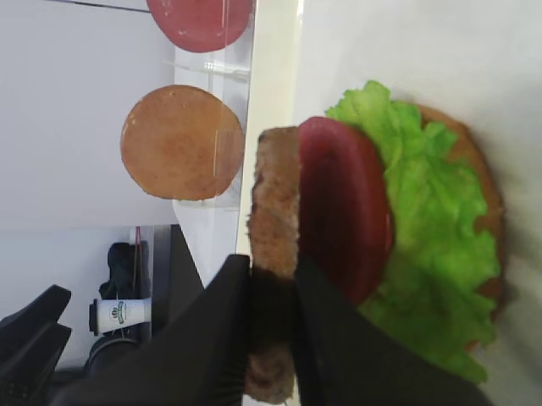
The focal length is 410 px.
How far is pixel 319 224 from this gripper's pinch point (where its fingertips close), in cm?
4.9

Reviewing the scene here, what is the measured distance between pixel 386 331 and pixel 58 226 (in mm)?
777

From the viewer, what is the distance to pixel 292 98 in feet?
0.839

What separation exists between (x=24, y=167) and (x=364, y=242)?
0.758 metres

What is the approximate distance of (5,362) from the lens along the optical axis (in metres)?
0.366

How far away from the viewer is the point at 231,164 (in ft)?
1.116

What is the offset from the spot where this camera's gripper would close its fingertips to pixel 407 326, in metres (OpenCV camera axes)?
(0.043, 0.018, 0.009)

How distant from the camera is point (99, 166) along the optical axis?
0.773 m

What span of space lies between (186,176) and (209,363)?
283 mm

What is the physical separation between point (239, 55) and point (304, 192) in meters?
0.213

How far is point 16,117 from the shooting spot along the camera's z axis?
70.6 cm

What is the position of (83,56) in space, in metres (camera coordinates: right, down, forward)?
(-0.324, -0.229, 0.712)

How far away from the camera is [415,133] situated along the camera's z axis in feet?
0.399

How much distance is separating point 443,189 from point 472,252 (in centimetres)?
1.9

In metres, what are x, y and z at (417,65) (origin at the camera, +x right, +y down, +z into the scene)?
(0.053, -0.046, 0.153)

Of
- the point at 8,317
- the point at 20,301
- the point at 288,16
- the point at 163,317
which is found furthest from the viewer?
the point at 20,301

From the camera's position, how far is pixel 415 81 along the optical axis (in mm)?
154

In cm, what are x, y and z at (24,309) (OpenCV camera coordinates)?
(-25.3, 12.2, 42.4)

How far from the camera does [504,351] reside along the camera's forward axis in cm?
12.2

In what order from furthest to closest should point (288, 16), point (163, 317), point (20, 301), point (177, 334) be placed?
point (20, 301) → point (163, 317) → point (288, 16) → point (177, 334)

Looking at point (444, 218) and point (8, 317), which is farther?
point (8, 317)

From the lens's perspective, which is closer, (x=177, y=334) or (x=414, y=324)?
(x=177, y=334)

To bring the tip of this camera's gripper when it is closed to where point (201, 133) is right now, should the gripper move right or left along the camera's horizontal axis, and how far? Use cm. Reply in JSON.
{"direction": "left", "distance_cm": 5.7}

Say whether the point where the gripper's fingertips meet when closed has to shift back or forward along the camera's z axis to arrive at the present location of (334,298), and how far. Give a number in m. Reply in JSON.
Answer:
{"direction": "back", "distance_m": 0.032}

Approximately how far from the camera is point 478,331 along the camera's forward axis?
0.106 m

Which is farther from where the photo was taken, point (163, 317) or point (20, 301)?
point (20, 301)

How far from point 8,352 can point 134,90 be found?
19.71 inches
